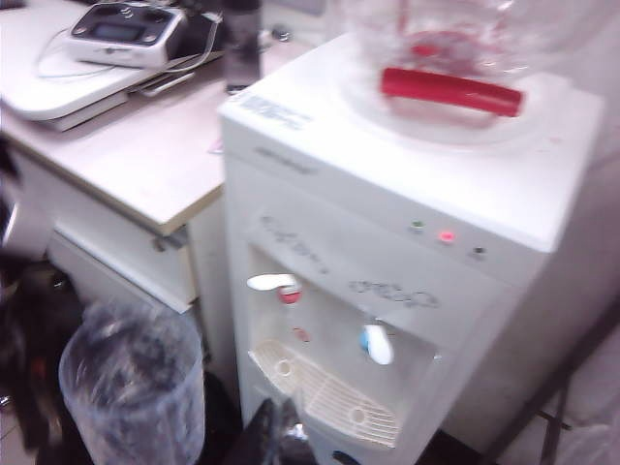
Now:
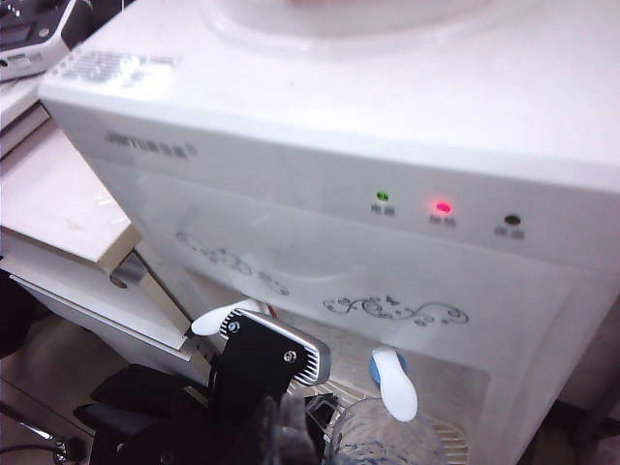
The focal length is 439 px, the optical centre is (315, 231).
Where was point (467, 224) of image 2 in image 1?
[456, 248]
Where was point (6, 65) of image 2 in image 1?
[110, 53]
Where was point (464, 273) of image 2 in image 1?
[445, 276]
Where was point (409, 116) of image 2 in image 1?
[442, 189]
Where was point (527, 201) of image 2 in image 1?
[487, 242]
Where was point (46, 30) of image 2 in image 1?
[153, 37]
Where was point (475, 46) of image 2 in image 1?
[478, 164]
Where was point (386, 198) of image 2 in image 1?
[418, 225]
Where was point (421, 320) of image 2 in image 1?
[409, 303]
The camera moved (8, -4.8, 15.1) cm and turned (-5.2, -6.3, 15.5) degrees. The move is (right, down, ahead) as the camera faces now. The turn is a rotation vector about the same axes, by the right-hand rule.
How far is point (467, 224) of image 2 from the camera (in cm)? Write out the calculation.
In image 1: (456, 248)
Lens distortion: small
With the camera's turn undone = (456, 248) rotated by (5.2, 6.3, -15.5) degrees = (506, 162)
Disparity in y = 162 − 224 = -62 px
Pixels from centre = 162 − 231 = -69 px
Depth = (focal length × move down − pixels from centre × move ahead) ÷ disparity = (439 × (-4.8) − (-69) × 15.1) ÷ (-62) = (-2107.2 − (-1041.9)) ÷ (-62) = -1065.3 ÷ (-62) = 17.2 cm
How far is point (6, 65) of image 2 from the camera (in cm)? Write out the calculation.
In image 1: (110, 53)
Lens distortion: small
With the camera's turn undone = (110, 53) rotated by (5.2, 6.3, -15.5) degrees = (116, 71)
Disparity in x = 116 − 6 = 110 px
Pixels from centre = 116 − 315 = -199 px
Depth = (focal length × move right − pixels from centre × move ahead) ÷ disparity = (439 × 8 − (-199) × 15.1) ÷ 110 = (3512 − (-3004.9)) ÷ 110 = 6516.9 ÷ 110 = 59.2 cm
